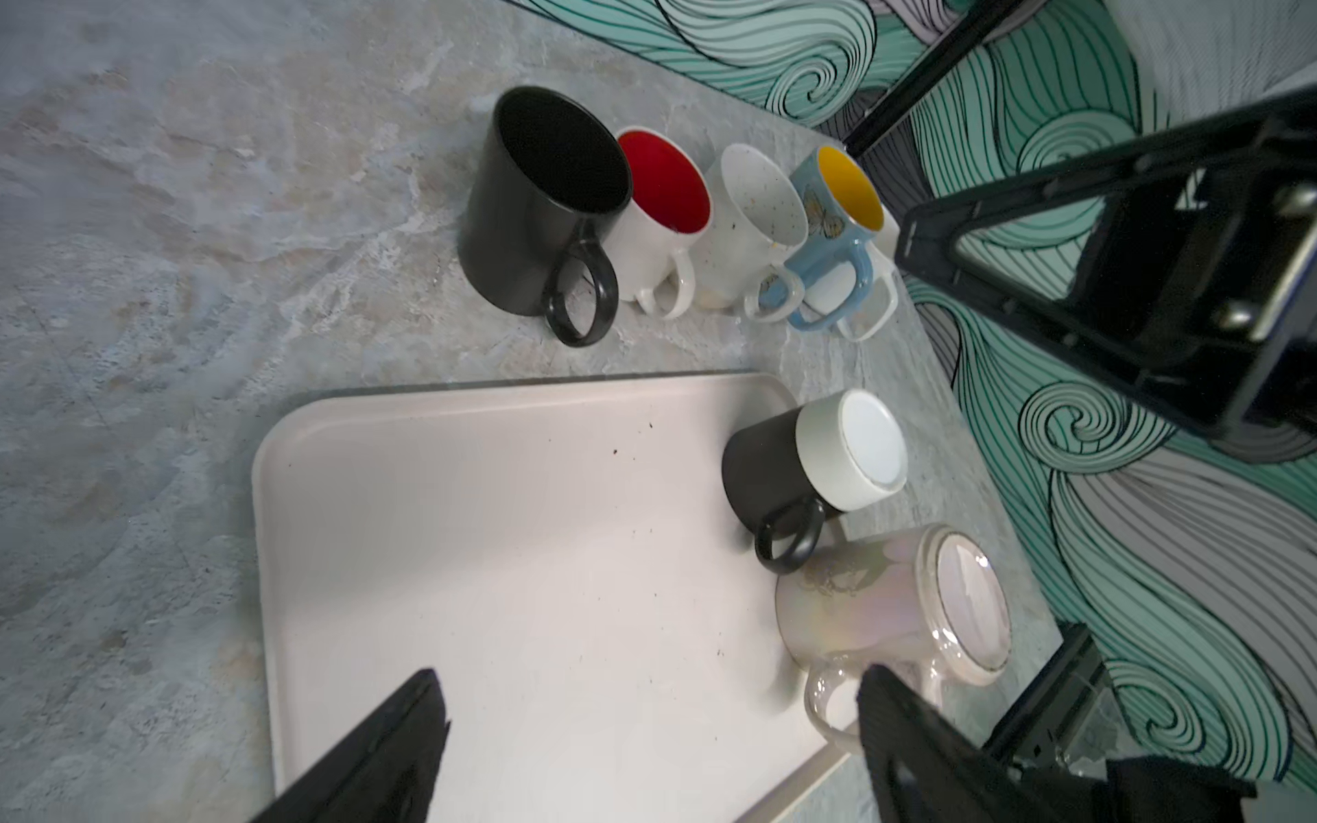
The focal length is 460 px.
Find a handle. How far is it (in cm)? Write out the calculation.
Pixel: (798, 553)
Opposite edges: (756, 555), (824, 519)
Span in the image = √((824 − 756)² + (555 − 519)²) = 77 px
Real span ≈ 5.2 cm
Depth = focal length × real span / span in the image = 460 × 5.2 / 77 = 31.1 cm
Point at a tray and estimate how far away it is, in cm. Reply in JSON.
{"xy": [505, 535], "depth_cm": 25.9}
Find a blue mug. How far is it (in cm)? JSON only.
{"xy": [839, 244], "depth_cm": 38.3}
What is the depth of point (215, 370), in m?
0.219
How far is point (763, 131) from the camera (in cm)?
60.1
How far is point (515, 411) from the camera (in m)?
0.288
